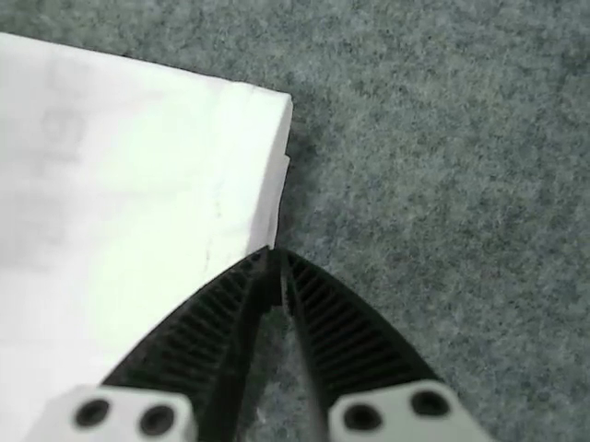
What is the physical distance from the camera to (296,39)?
0.487 ft

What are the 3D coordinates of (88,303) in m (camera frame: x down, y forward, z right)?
(0.030, 0.141, -0.068)

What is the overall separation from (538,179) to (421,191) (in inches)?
1.74

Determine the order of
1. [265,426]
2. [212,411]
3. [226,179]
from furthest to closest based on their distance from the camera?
[265,426], [226,179], [212,411]

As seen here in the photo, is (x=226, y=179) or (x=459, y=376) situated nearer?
(x=226, y=179)

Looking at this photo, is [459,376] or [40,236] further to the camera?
[459,376]

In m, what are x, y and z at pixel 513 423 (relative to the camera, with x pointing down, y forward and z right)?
(0.081, 0.163, 0.087)

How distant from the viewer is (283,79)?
14.9 centimetres

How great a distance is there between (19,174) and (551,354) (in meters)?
0.203

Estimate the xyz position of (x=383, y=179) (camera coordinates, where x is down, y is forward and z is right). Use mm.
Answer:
(-13, 154, 34)

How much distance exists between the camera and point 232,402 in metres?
0.097

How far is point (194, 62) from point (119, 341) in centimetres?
9.9

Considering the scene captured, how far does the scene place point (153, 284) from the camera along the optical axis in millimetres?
140

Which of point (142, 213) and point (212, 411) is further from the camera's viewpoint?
point (142, 213)

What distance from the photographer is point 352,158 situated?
0.153 meters

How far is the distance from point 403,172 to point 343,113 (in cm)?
3.1

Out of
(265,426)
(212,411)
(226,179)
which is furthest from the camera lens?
(265,426)

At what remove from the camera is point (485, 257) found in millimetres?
158

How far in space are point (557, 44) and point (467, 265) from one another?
0.287ft

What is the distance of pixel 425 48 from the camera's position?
0.495 feet

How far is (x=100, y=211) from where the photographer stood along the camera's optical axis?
5.47 inches

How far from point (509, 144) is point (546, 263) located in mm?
48

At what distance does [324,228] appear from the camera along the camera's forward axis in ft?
0.507
